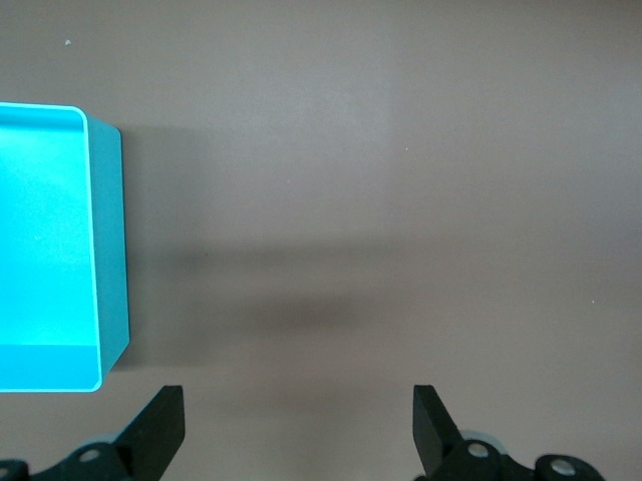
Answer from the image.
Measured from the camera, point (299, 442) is 23.7in away.
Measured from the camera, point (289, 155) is 20.4in away.
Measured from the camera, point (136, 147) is 19.8in away.
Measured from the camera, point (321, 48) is 19.5in away.
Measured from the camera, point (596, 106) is 21.0in away.
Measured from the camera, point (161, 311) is 21.5in away.
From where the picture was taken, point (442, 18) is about 19.6in away.
